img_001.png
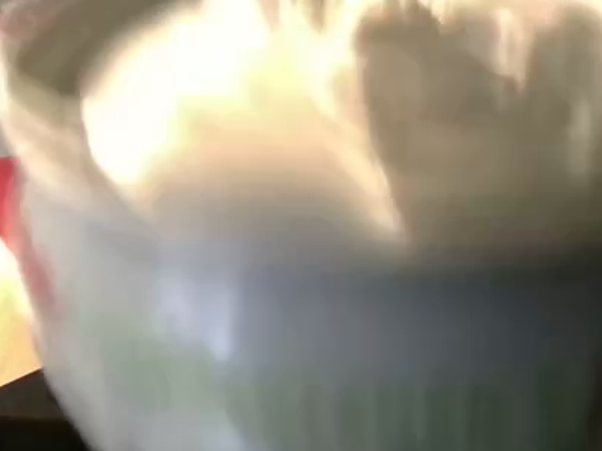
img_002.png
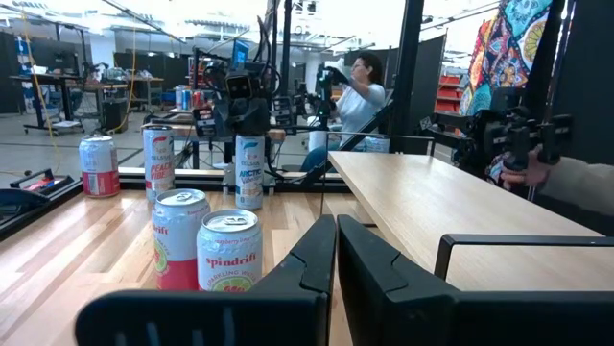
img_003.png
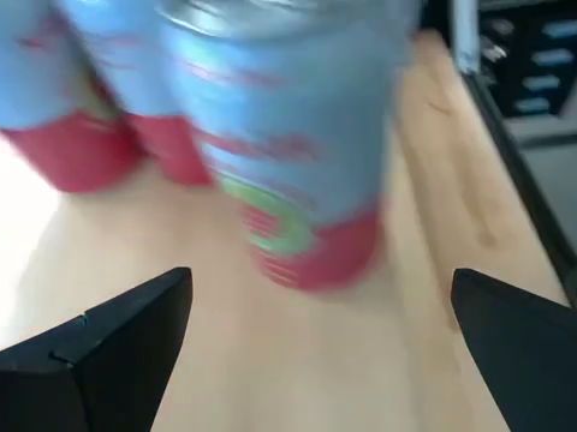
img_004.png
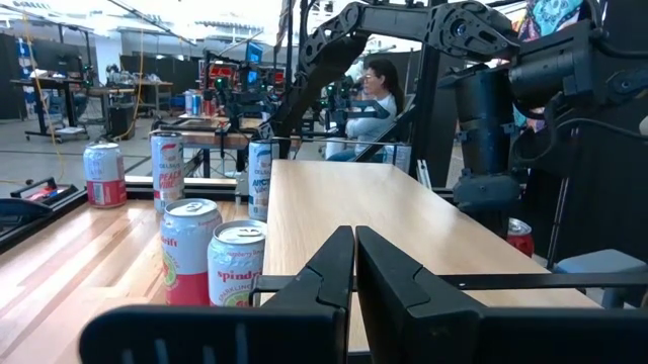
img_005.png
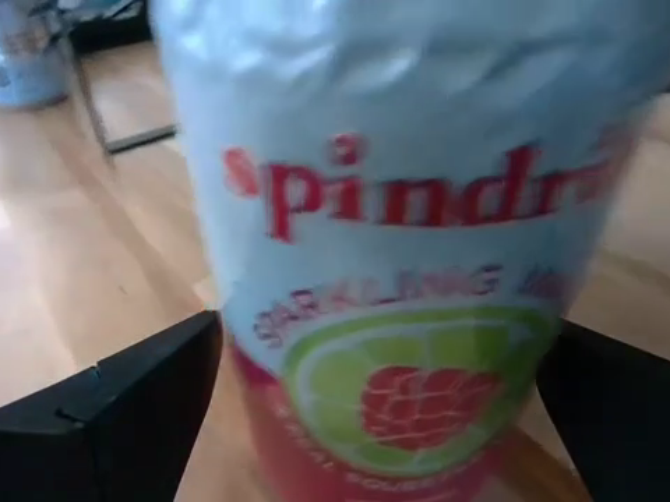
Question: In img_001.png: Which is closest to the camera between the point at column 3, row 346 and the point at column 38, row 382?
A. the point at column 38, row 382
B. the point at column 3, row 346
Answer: A.

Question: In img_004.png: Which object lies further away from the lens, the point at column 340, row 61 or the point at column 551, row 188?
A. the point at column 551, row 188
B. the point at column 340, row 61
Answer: A.

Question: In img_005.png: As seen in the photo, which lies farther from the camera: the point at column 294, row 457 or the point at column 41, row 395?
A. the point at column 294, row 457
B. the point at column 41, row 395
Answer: A.

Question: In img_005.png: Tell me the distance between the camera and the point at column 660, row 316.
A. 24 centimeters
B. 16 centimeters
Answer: B.

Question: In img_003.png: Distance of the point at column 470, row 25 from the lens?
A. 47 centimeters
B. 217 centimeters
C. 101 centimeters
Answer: A.

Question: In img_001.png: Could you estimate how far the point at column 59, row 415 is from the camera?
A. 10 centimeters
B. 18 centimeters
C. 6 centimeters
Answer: C.

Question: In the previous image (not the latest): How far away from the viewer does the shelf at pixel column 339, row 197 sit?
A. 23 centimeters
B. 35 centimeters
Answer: B.

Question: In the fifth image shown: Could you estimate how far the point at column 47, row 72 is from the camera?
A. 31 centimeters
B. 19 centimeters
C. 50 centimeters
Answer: A.

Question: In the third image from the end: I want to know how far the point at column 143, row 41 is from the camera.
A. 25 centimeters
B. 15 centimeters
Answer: B.

